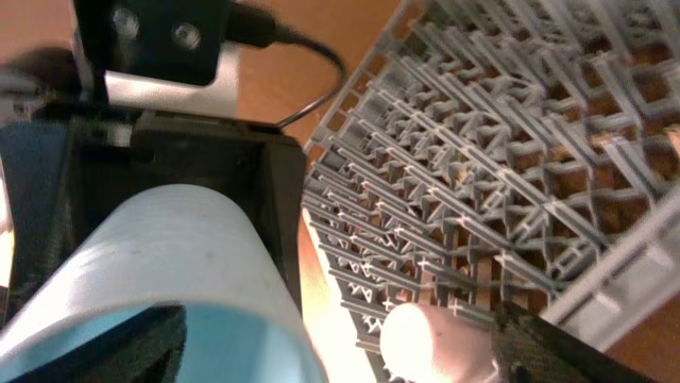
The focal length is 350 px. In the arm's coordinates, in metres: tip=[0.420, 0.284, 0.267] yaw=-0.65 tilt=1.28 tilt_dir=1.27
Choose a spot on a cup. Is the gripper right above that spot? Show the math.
Cup: pixel (181, 256)
Going straight down, the gripper lands: below the image
Gap right in the image ≈ -0.009 m
Gap up in the image ≈ 0.007 m
Image right, in the arm's axes = (cos(yaw), sin(yaw)) = (cos(-0.65), sin(-0.65)) = (0.796, -0.605)
Image up, in the arm's axes = (-sin(yaw), cos(yaw)) = (0.605, 0.796)
Move = gap right * image right + gap up * image up = -0.009 * (0.796, -0.605) + 0.007 * (0.605, 0.796) = (-0.003, 0.011) m
New position = tip + move = (0.420, 0.284) + (-0.003, 0.011) = (0.417, 0.295) m
Length of the move = sqrt((-0.003)^2 + 0.011^2) = 0.011 m
Lined up (within 0.02 m)? 0.011 < 0.02, so yes
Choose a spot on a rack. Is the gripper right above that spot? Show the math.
Rack: pixel (468, 226)
Going straight down, the gripper lands: below the image
Gap right in the image ≈ -0.075 m
Gap up in the image ≈ 0.183 m
Image right, in the arm's axes = (cos(yaw), sin(yaw)) = (cos(-0.65), sin(-0.65)) = (0.796, -0.605)
Image up, in the arm's axes = (-sin(yaw), cos(yaw)) = (0.605, 0.796)
Move = gap right * image right + gap up * image up = -0.075 * (0.796, -0.605) + 0.183 * (0.605, 0.796) = (0.051, 0.191) m
New position = tip + move = (0.420, 0.284) + (0.051, 0.191) = (0.471, 0.475) m
Length of the move = sqrt(0.051^2 + 0.191^2) = 0.198 m
Lined up (within 0.02 m)? 0.198 >= 0.02, so no
